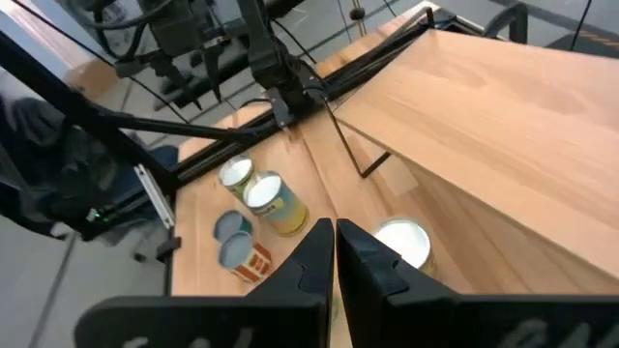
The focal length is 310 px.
What's the tool-frame vertical offset between the gripper's line and the tuna can at pixel (400,233)? Measure in mm. Return JSON. Use signs: + is down. -> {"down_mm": 124}
Relative to my fingertips, how far to the side is the tuna can at pixel (400,233)? Measure in mm. Return JSON. Count right as positive. -> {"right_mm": 93}
What's the forward offset of the tuna can at pixel (400,233) from the fingertips along the tool axis? Measure in mm. Return JSON. -> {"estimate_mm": 203}
